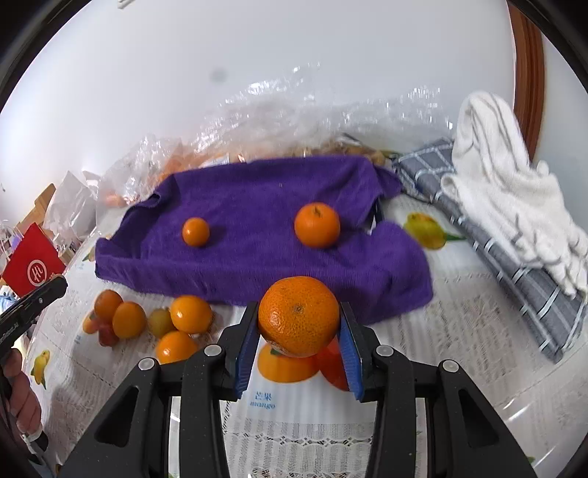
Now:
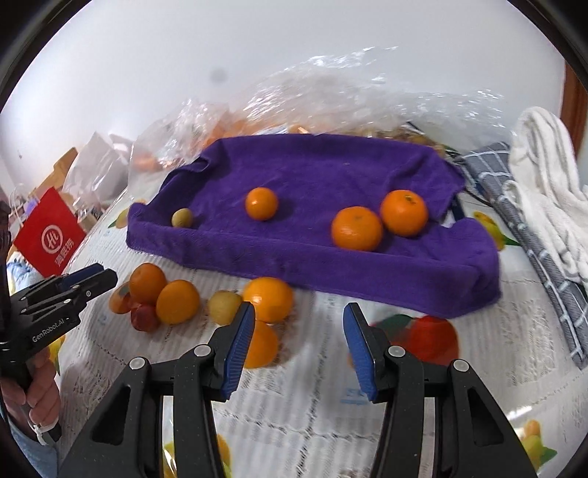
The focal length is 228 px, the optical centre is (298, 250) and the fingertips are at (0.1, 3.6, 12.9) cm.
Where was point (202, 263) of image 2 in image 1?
[149, 287]
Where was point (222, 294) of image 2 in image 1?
[157, 312]
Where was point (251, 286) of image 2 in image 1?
[175, 304]
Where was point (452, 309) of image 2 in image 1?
[364, 316]
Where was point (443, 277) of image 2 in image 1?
[351, 284]
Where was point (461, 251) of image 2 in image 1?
[375, 255]
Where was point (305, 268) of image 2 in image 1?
[221, 287]
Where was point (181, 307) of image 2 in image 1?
[130, 325]
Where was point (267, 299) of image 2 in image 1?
[187, 314]
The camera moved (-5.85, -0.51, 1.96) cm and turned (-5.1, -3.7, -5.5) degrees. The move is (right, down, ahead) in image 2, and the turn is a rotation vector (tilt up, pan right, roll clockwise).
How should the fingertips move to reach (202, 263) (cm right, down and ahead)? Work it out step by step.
Same point in image 1: (149, 287)
Lens distortion: too large to triangulate
Depth by eye ≈ 18.9 cm
Right of the camera ≈ -8.4 cm
Down from the camera ≈ 1.1 cm
From the fingertips = (right, down, depth) − fingertips = (-8.4, 1.1, 18.9) − (0.1, 3.6, 12.9) = (-8.5, -2.5, 6.0) cm
Between the fingers? no
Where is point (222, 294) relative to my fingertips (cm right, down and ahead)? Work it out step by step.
Same point in image 1: (157, 312)
Lens distortion: too large to triangulate
Depth by eye ≈ 15.1 cm
Right of the camera ≈ -5.3 cm
Down from the camera ≈ 3.1 cm
From the fingertips = (right, down, depth) − fingertips = (-5.3, 3.1, 15.1) − (0.1, 3.6, 12.9) = (-5.4, -0.5, 2.2) cm
Between the fingers? no
